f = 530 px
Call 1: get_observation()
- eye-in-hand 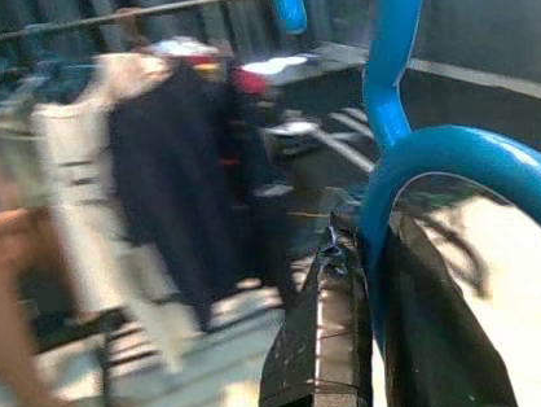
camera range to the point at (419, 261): 8.0 cm
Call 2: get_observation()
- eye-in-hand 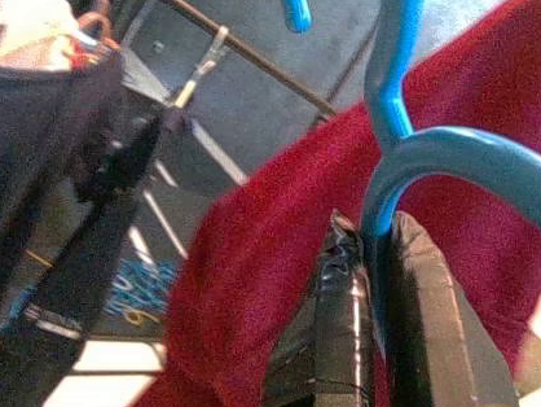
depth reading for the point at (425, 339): 6.9 cm
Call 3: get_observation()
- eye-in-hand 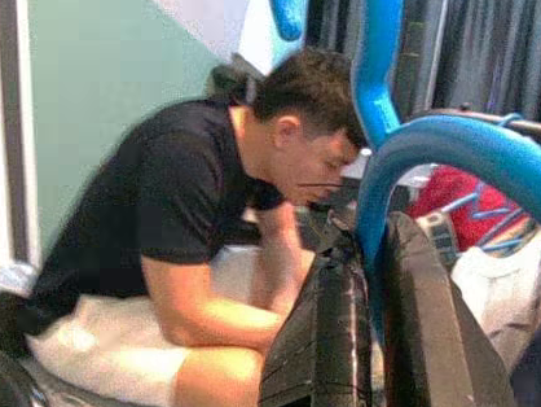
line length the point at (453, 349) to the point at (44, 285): 105.3 cm
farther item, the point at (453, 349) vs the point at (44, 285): the point at (44, 285)
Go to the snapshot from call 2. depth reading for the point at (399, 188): 8.1 cm
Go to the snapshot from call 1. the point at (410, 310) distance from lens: 7.4 cm
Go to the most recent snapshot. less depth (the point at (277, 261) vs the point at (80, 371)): the point at (80, 371)
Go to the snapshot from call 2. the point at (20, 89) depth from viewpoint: 51.9 cm
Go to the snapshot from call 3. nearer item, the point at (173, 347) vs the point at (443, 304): the point at (443, 304)
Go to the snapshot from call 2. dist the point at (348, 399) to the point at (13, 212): 63.4 cm
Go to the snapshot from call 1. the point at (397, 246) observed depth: 8.4 cm
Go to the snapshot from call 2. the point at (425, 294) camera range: 7.5 cm
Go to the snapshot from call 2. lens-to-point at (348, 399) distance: 6.5 cm
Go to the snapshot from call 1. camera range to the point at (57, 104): 91.6 cm
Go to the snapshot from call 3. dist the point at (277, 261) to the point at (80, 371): 39.0 cm
